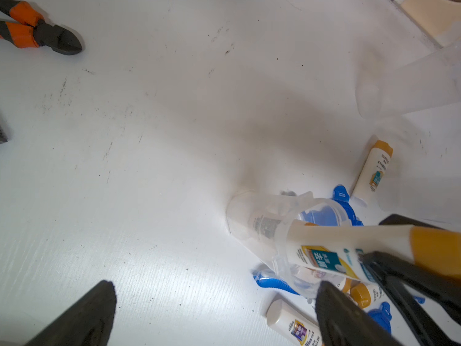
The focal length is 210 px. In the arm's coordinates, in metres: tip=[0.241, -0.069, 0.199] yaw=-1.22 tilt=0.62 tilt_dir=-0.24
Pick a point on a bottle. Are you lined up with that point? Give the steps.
Bottle: pixel (286, 322)
Going straight down, the gripper lands at: (162, 222)
Offset right in the picture ~ 0.178 m
Offset up in the picture ~ -0.145 m
Picture right, in the arm's axes = (cos(yaw), sin(yaw)) = (cos(-1.22), sin(-1.22)) = (0.344, -0.939)
Picture up, in the arm's axes = (-sin(yaw), cos(yaw)) = (0.939, 0.344)
Move = offset right * picture right + offset up * picture up = 0.178 * (0.344, -0.939) + (-0.145) * (0.939, 0.344) = (-0.075, -0.217) m
New position = tip + move = (0.241, -0.069) + (-0.075, -0.217) = (0.166, -0.286) m
Length of the move = sqrt((-0.075)**2 + (-0.217)**2) = 0.230 m
Lined up (within 0.02 m)? 0.230 >= 0.02, so no
